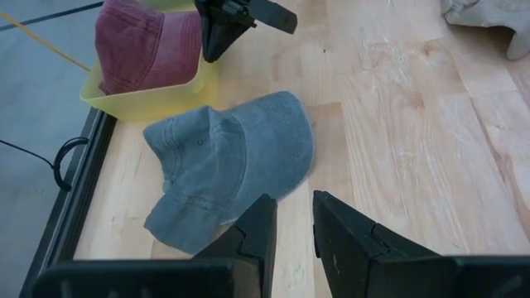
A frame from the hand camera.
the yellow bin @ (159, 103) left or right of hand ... Left
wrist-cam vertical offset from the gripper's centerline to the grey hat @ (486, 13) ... 4 inches up
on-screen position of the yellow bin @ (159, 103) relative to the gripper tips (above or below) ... Above
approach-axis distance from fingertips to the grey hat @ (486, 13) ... 9 inches
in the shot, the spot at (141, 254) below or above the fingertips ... Below
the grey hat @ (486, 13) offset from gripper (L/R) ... 9 inches right
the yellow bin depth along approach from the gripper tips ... 11 inches
